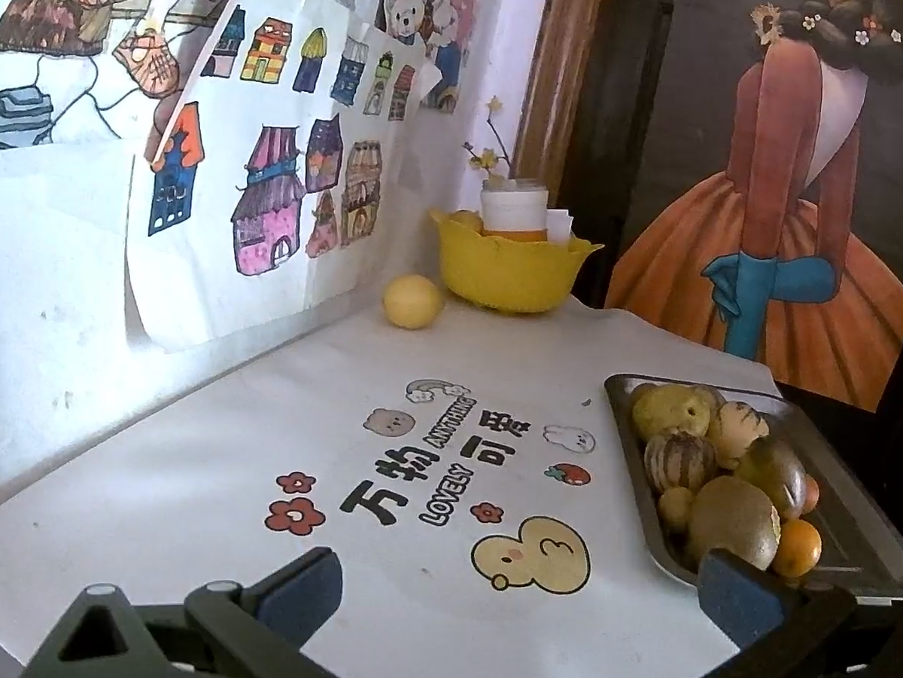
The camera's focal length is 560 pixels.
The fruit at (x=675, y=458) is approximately 46 mm in width.
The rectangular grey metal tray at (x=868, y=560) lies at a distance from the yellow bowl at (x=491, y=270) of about 488 mm.
